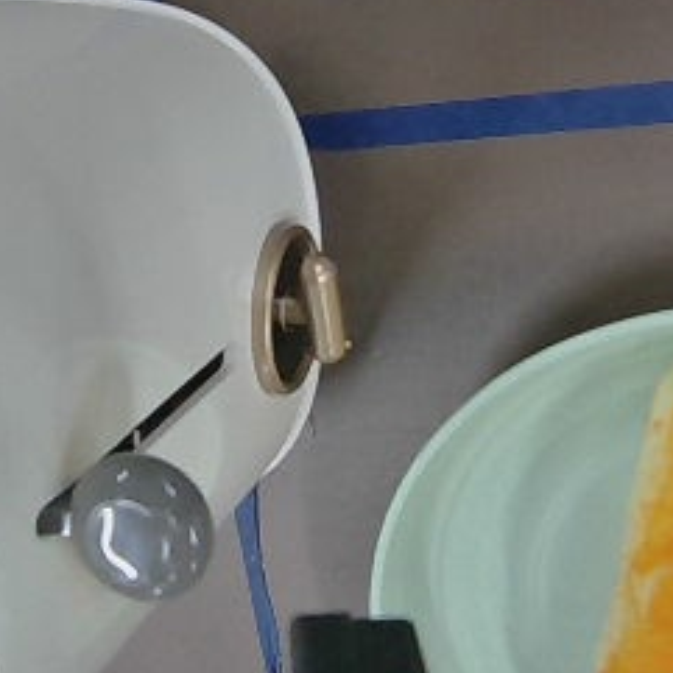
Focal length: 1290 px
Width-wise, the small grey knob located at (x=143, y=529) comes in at 2.2 cm.
